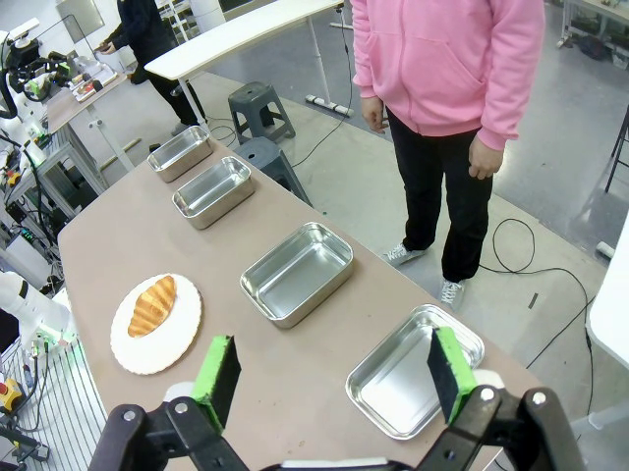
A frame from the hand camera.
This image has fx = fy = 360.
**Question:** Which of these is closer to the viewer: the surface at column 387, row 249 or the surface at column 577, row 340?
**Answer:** The surface at column 577, row 340.

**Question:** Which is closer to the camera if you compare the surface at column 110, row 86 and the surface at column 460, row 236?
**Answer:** The surface at column 460, row 236.

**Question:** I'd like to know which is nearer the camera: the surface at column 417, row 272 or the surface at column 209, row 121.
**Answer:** The surface at column 417, row 272.

